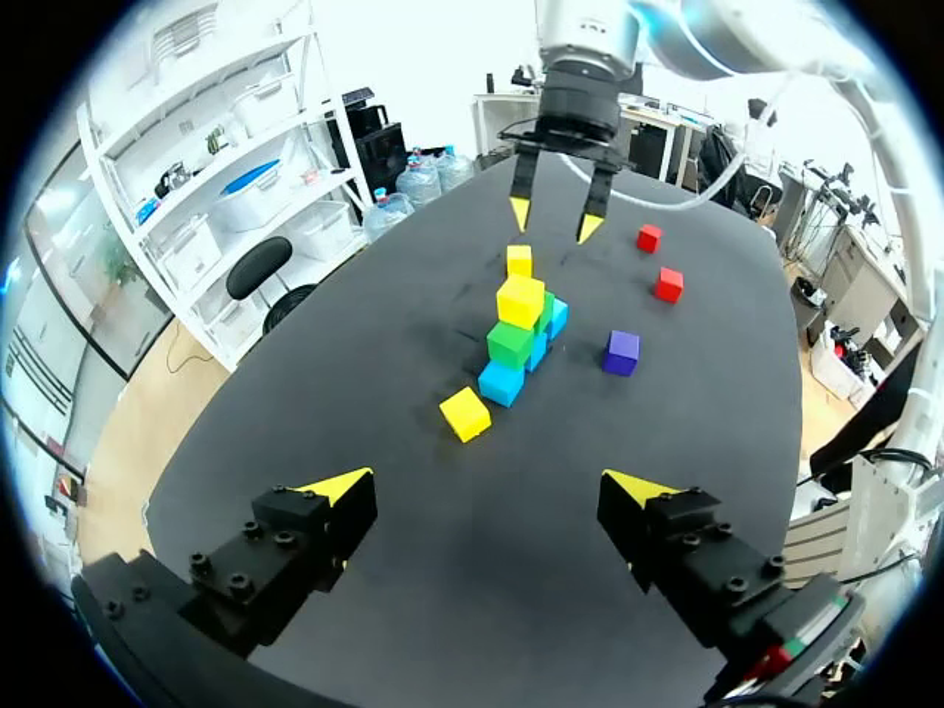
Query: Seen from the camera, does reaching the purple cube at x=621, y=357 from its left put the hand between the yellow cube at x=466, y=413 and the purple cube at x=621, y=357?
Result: yes
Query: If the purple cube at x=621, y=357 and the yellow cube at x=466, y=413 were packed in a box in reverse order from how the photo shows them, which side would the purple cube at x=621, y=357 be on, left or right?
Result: left
